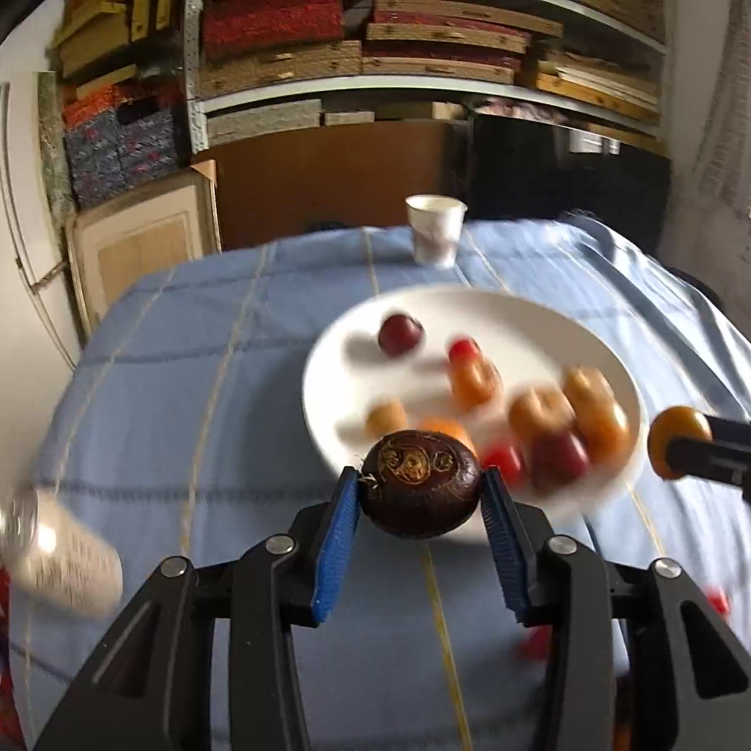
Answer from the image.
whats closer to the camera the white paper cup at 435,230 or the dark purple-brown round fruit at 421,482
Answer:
The dark purple-brown round fruit is closer.
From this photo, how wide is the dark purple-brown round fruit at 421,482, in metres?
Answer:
roughly 0.041 metres
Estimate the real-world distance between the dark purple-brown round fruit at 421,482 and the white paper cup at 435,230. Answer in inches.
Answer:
Just about 14.8 inches.
